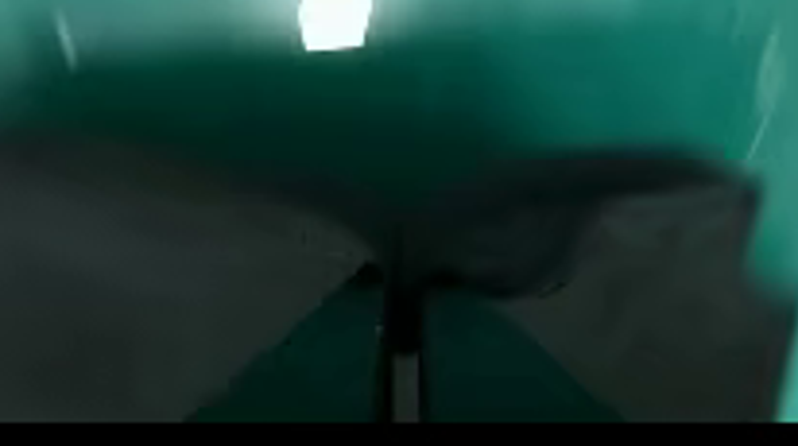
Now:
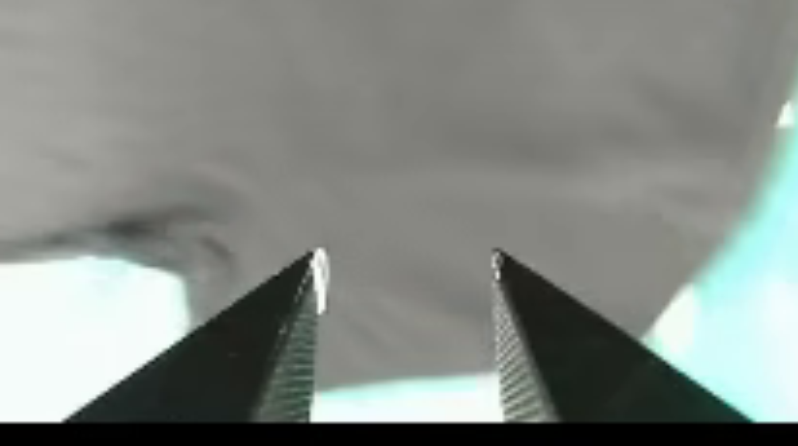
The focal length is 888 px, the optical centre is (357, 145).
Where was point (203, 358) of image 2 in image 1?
on the gripper
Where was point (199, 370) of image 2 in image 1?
on the gripper
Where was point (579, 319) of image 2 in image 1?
on the gripper
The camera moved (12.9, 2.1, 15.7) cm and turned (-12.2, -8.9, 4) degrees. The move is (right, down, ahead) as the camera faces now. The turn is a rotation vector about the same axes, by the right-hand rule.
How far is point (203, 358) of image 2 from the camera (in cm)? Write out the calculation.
In image 1: it moves with the camera, so can't triangulate
Depth by eye ≈ 11.9 cm
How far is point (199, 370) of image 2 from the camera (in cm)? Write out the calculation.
In image 1: it moves with the camera, so can't triangulate
Depth by eye ≈ 11.6 cm
